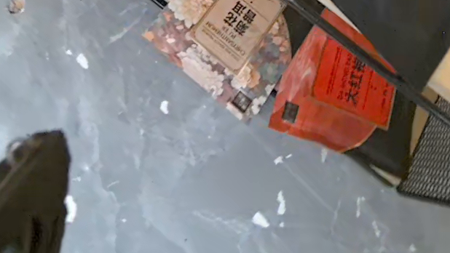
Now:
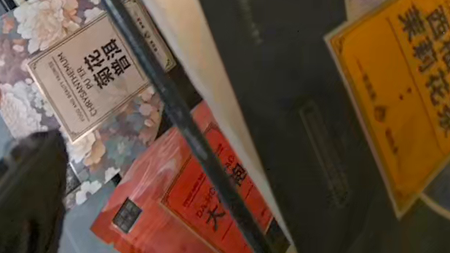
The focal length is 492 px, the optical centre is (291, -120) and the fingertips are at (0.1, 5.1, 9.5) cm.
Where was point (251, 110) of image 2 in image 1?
out of view
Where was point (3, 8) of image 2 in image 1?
[159, 7]
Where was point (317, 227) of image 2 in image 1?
[367, 9]
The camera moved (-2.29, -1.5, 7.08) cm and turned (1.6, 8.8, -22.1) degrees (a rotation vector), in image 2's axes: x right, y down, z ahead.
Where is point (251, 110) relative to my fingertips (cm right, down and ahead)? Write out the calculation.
Same point in image 1: out of view, so can't triangulate
Estimated depth ≈ 9.3 cm
Right of the camera ≈ -0.8 cm
Down from the camera ≈ 4.1 cm
Offset = (right, down, depth) − fingertips = (-0.8, 4.1, 9.3) − (0.1, 5.1, 9.5) = (-0.9, -1.0, -0.2) cm
Between the fingers? maybe
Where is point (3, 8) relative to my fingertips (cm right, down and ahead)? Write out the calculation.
Same point in image 1: (159, 7)
Lens distortion: small
Corrected for the turn = (159, 7) rotated by (-1.6, -8.8, 22.1) degrees = (30, -48)
Shift in y = -48 − 8 = -56 px
Pixels from centre = -48 − (-120) = 72 px
Depth = (focal length × move down − pixels from centre × move ahead) ÷ shift = (492 × (-1.5) − 72 × 7.08) ÷ (-56) = (-738 − 509.76) ÷ (-56) = -1247.76 ÷ (-56) = 22.3 cm
Right of the camera ≈ -13.1 cm
Down from the camera ≈ 5.4 cm
Offset = (right, down, depth) − fingertips = (-13.1, 5.4, 22.3) − (0.1, 5.1, 9.5) = (-13.2, 0.3, 12.8) cm
Between the fingers? no
